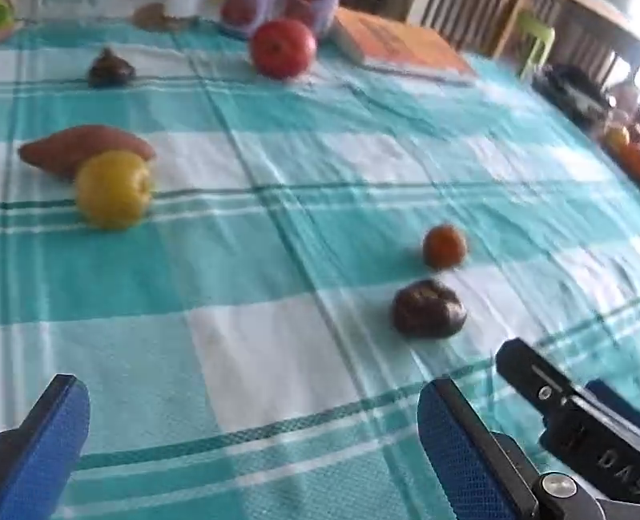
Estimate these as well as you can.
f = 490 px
Under 40 cm from the camera, the sweet potato at (85, 149)? Yes.
What depth would a depth sensor at the camera report for pixel (57, 139)? ~28.0 cm.
Tell me how far into the scene the worktop at (225, 217) sits, measured from the camera. ~32.0 cm.
